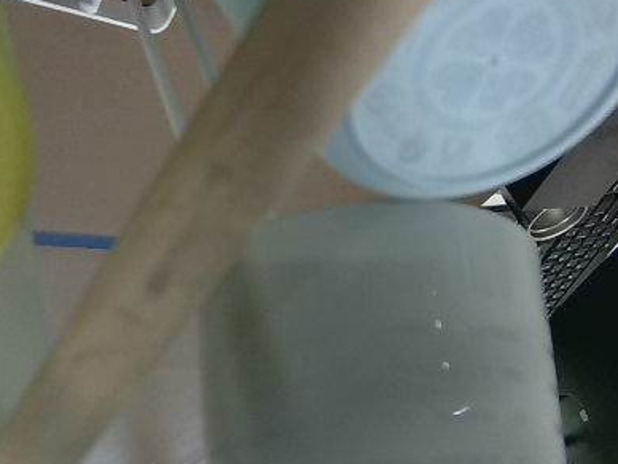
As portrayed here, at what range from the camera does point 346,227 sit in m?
0.122

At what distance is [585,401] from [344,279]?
0.477 metres

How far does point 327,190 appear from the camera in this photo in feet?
1.266

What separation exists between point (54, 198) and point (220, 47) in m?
0.102

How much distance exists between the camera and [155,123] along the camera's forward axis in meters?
0.307

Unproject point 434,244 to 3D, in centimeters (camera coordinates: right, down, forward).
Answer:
(2.1, 0.2, 12.3)

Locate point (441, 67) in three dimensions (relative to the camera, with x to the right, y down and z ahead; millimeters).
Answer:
(18, -22, 97)

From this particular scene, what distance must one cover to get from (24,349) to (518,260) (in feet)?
0.311

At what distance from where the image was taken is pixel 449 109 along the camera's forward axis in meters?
0.103

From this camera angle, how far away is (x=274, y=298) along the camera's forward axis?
119 mm

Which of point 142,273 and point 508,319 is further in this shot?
point 508,319

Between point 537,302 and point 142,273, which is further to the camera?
point 537,302

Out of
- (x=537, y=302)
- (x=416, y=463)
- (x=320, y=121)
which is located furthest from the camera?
(x=537, y=302)

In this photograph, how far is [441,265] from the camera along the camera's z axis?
4.80 inches

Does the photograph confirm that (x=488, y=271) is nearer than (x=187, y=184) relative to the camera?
No

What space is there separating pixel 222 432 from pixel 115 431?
428 millimetres

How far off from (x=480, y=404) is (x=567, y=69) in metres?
0.053

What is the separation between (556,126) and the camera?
0.114m

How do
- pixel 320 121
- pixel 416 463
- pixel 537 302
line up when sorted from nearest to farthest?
pixel 320 121, pixel 416 463, pixel 537 302

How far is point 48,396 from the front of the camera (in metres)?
0.104

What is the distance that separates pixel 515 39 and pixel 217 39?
204 millimetres

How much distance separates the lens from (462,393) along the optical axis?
116 mm

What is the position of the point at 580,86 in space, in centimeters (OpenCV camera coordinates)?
(4.1, -2.2, 10.8)
